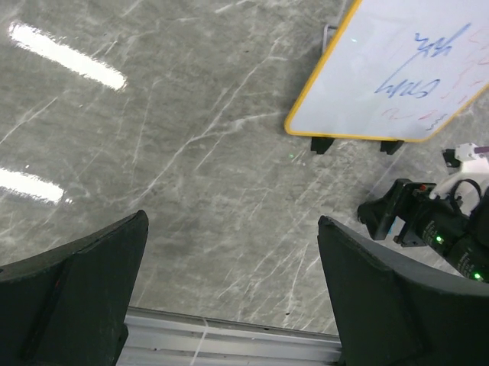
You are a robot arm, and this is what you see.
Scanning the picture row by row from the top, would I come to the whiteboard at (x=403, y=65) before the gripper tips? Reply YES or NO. YES.
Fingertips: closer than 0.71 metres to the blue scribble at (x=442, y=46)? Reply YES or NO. YES.
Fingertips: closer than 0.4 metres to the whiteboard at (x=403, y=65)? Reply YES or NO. YES.
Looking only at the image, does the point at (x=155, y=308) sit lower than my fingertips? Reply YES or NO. YES.
